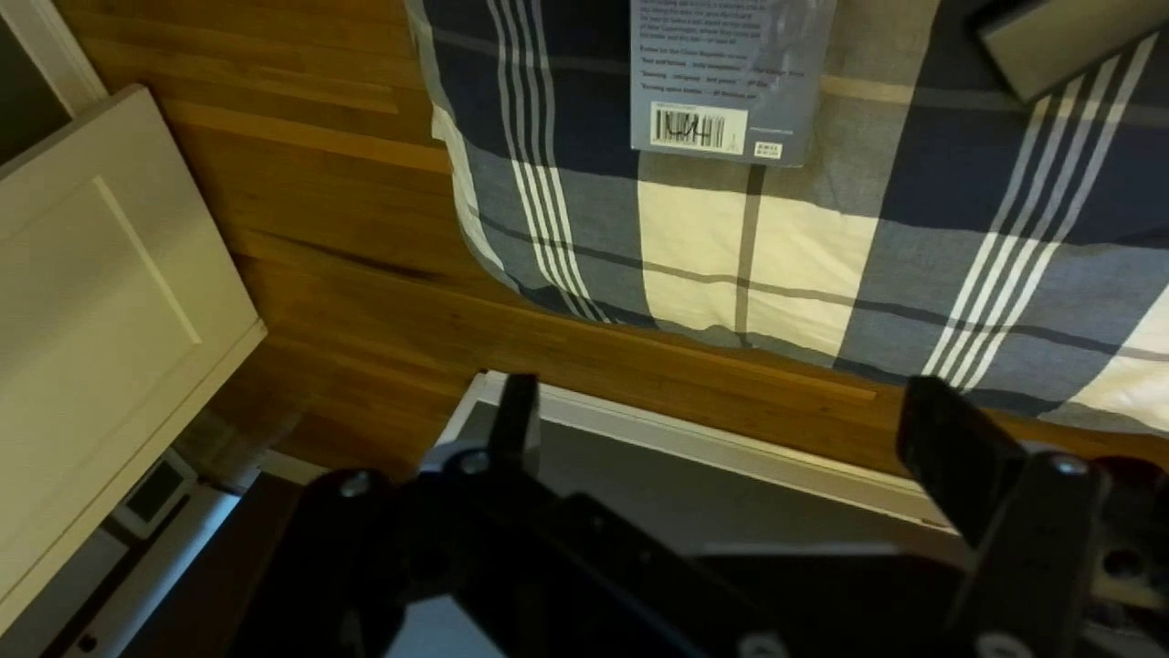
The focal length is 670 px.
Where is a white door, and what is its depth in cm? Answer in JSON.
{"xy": [110, 302], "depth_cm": 167.4}
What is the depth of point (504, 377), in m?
2.039
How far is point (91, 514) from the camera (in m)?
1.882
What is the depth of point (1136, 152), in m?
0.345
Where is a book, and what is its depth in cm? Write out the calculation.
Location: (727, 87)
Endpoints: (630, 84), (819, 84)
Apparent size = 819 − 630 = 189 px
Real size ≈ 11.1 cm
Distance from the camera = focal length × real size ÷ apparent size = 670 × 11.1 ÷ 189 = 39.3 cm
